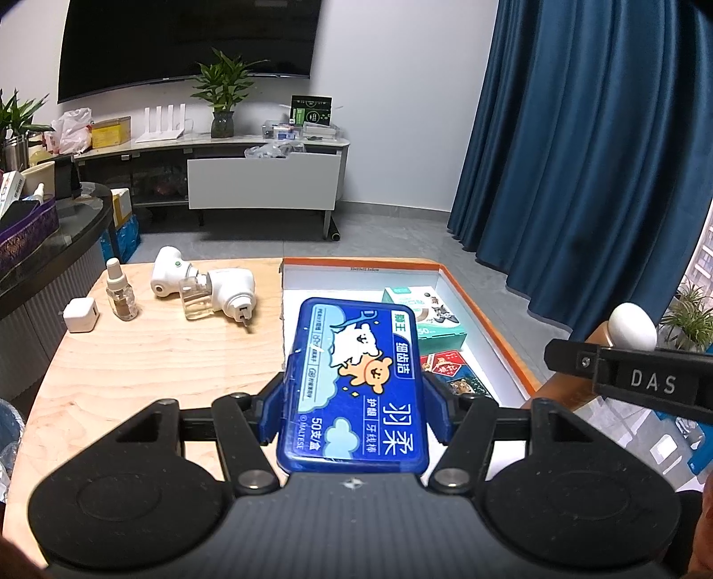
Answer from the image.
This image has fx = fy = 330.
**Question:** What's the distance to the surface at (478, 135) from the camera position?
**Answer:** 59.1 inches.

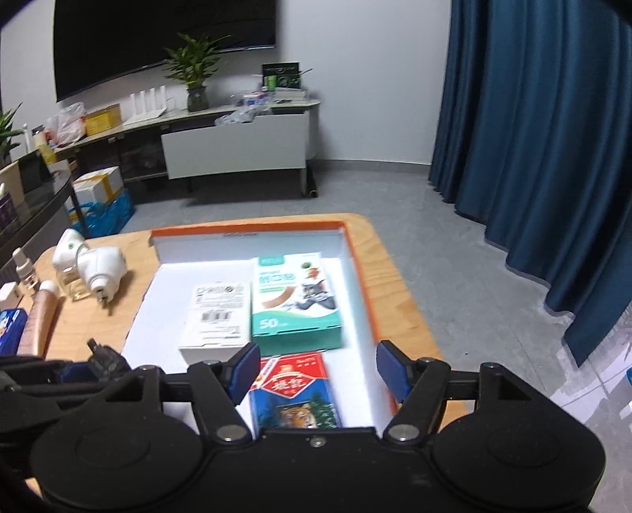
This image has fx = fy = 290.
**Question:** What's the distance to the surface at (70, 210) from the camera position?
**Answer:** 28.0 inches.

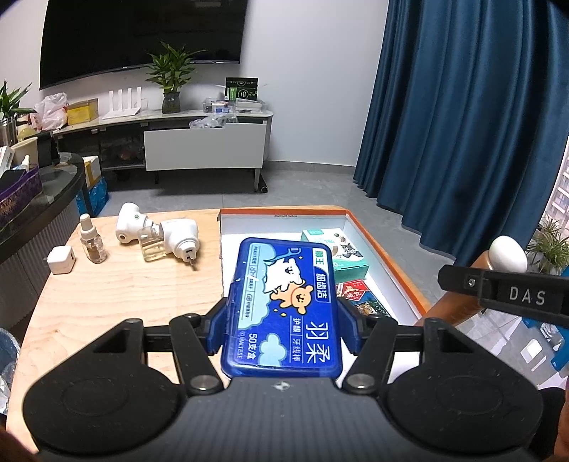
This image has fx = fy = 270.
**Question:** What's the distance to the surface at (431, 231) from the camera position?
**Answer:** 46.0 inches.

